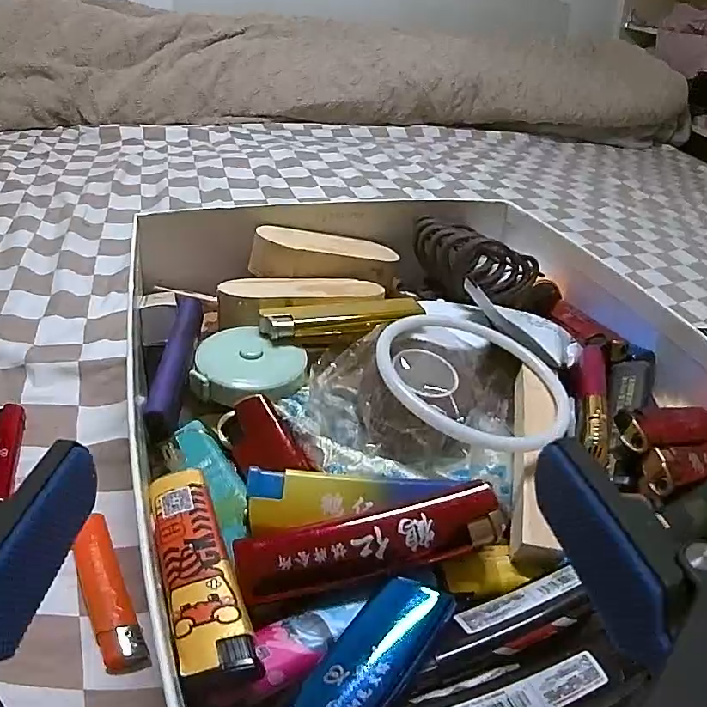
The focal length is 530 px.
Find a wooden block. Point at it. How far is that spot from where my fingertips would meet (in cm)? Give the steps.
Where the fingertips would meet: pixel (309, 431), depth ≈ 13.1 cm
Wooden block: pixel (284, 252), depth ≈ 28.9 cm
Forward = object depth - fingertip depth = 28.9 - 13.1 = 15.8 cm
Right of the fingertips ≈ -1.4 cm
Down from the fingertips ≈ -5.7 cm
Total distance = sqrt(forward^2 + right^2 + down^2) = sqrt(15.8^2 + (-1.4)^2 + (-5.7)^2) = 16.9 cm
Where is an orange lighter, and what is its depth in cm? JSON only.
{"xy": [94, 555], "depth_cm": 20.5}
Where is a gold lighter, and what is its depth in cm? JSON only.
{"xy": [327, 322], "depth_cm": 24.0}
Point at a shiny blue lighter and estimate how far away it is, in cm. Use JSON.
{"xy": [370, 664], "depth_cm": 10.6}
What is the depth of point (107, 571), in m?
0.199
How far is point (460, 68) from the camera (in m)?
1.021
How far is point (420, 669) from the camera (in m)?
0.108
